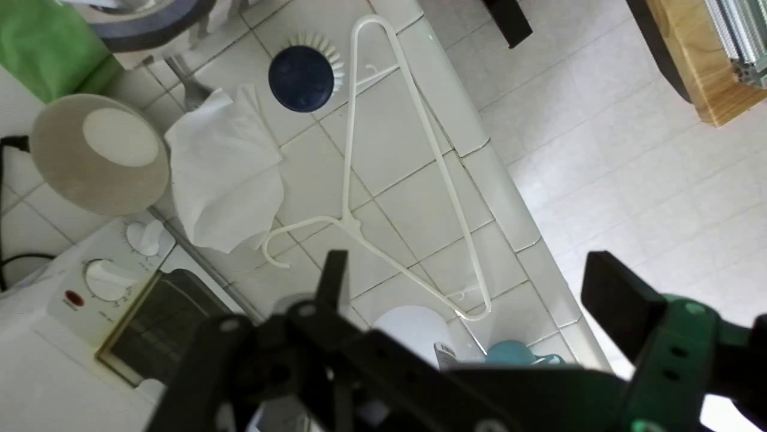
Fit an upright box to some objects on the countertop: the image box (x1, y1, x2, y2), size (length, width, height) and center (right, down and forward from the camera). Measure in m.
1. blue scrub brush: [268, 32, 345, 112], [0.059, 0.057, 0.080], [-0.072, -0.139, 0.420] m
2. beige bowl: [29, 94, 169, 216], [0.120, 0.108, 0.056], [-0.284, -0.066, 0.456] m

